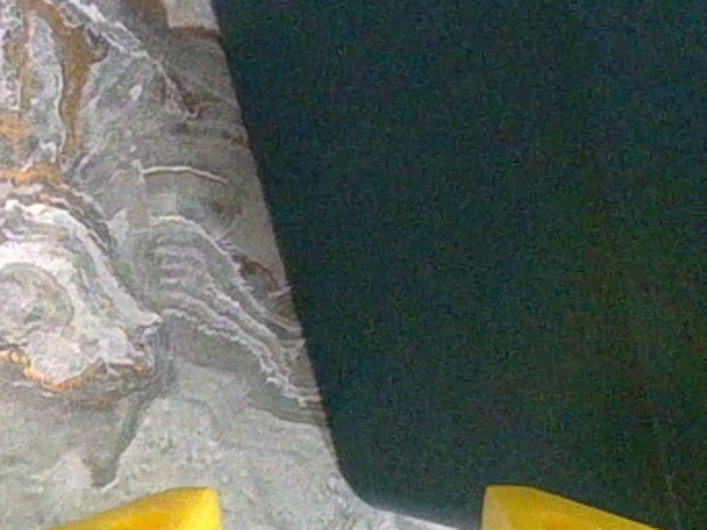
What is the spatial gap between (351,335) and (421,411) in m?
0.015

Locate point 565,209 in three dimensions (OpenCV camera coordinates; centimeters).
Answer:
(2.2, -0.6, 8.6)

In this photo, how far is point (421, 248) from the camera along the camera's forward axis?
10.4 centimetres

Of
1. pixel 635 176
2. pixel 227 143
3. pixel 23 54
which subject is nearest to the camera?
pixel 635 176

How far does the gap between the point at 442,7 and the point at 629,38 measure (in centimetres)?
2.2

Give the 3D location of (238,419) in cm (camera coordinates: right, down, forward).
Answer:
(-1.7, 2.3, 12.2)

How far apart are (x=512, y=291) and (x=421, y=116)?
2.3 cm

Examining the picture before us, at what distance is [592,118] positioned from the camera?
80mm

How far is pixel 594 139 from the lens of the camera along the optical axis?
8.1 centimetres

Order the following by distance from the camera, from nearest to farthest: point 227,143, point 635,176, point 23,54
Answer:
point 635,176 → point 23,54 → point 227,143

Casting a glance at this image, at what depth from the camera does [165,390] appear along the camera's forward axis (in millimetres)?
114

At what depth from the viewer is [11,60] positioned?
0.330 feet

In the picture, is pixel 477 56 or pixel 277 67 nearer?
pixel 477 56

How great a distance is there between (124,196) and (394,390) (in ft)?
0.154

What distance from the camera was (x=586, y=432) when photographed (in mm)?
93

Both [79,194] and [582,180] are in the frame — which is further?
[79,194]

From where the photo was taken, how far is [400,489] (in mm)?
126

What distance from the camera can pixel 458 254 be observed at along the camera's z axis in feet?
0.327

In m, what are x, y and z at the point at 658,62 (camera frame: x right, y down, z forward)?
(0.028, -0.018, 0.073)

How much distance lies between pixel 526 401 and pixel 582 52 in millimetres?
43

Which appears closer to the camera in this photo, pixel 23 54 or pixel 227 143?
pixel 23 54

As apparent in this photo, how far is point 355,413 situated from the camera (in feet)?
0.417
